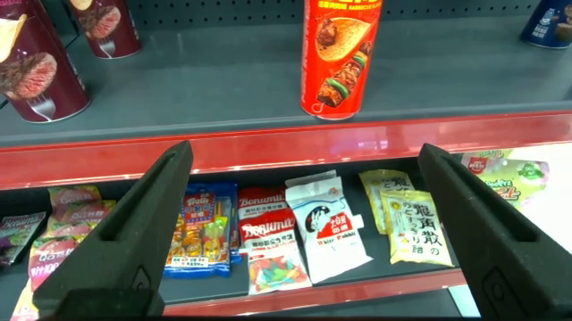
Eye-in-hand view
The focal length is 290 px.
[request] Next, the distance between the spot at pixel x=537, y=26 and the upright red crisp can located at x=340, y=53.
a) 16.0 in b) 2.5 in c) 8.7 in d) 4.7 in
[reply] a) 16.0 in
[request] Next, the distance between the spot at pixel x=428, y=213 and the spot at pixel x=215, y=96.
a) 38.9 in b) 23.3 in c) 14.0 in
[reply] b) 23.3 in
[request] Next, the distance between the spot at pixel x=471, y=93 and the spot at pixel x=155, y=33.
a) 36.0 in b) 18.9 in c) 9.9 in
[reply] b) 18.9 in
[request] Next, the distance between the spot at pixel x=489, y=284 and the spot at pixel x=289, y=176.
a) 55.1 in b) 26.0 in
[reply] b) 26.0 in
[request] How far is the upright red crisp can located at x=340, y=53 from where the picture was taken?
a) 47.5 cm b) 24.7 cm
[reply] b) 24.7 cm
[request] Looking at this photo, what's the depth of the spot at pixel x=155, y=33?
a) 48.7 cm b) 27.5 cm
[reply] a) 48.7 cm
